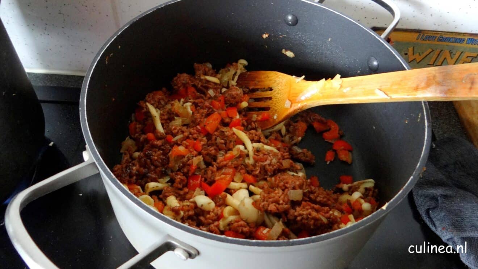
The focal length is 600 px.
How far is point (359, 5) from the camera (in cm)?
47.1
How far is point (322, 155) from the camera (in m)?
0.492
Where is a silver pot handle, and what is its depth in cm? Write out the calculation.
Position in the image: (53, 185)
Endpoints: (7, 206), (197, 252)
Size in pixels = sqrt((197 - 7)^2 + (252 - 206)^2) = 195 px
True size: about 11.0 cm
Distance = focal length * true size / size in pixels = 600 * 11.0 / 195 = 33.8 cm
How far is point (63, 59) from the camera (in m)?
0.526
